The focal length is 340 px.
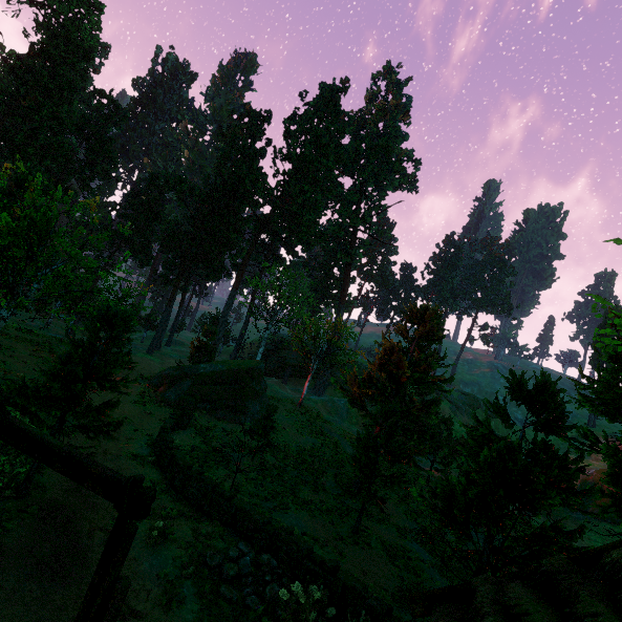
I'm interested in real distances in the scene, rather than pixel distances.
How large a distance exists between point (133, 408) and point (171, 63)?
86.2 m

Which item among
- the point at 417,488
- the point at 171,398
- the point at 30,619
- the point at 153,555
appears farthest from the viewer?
the point at 417,488

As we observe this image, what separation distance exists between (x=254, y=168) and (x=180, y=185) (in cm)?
1002

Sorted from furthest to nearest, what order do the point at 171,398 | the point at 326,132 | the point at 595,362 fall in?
the point at 595,362, the point at 326,132, the point at 171,398

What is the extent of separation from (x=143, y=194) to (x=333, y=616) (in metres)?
49.4

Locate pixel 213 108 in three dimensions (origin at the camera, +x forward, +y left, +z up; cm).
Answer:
(7294, 2139, 4428)

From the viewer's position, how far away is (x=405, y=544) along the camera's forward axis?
1696 cm

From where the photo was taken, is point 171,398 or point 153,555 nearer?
point 153,555

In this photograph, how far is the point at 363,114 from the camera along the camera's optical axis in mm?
57404

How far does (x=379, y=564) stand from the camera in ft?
44.8

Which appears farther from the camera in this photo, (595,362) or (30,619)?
(595,362)

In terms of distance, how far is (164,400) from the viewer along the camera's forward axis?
2599cm

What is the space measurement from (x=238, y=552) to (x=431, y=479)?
26.1m

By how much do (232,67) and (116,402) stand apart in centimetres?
9229

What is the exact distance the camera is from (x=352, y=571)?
41.0 ft

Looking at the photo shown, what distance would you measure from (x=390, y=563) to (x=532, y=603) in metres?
12.1

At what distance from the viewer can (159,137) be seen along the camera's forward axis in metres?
77.8

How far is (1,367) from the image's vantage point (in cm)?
1950

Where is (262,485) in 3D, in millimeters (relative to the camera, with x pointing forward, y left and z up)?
(17557, 2542, -9130)

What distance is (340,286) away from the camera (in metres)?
57.5

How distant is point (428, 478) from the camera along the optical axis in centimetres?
2919

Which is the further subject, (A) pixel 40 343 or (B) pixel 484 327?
(B) pixel 484 327

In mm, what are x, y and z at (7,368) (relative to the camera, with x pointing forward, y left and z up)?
(19751, 18187, -3463)
